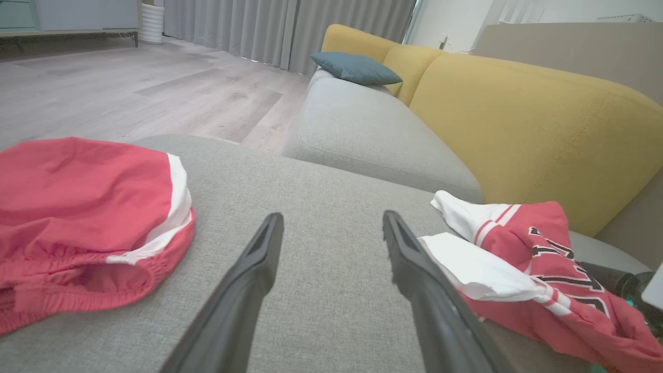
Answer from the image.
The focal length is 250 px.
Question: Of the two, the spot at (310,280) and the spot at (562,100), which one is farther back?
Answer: the spot at (562,100)

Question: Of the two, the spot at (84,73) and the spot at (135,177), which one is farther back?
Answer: the spot at (84,73)

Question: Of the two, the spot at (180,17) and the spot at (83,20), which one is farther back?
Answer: the spot at (180,17)

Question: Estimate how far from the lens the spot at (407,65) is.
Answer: approx. 1.74 metres

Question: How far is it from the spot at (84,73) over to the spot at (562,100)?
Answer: approx. 2.30 metres

